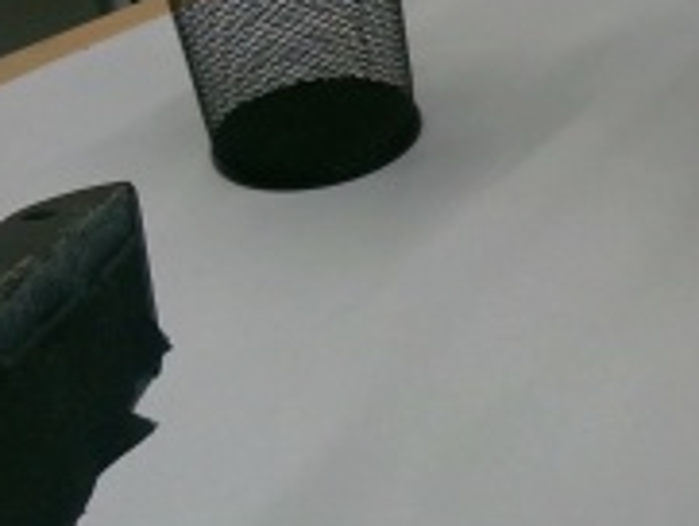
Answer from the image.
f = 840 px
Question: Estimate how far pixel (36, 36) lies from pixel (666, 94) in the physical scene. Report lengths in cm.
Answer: ~175.4 centimetres

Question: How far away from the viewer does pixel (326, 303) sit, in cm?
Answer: ~25.1 centimetres

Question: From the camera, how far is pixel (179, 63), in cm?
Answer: ~43.7 centimetres

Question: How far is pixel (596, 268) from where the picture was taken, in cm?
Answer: ~24.1 centimetres

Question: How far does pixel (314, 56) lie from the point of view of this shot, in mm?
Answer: ~283 millimetres

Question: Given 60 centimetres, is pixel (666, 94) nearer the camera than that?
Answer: Yes

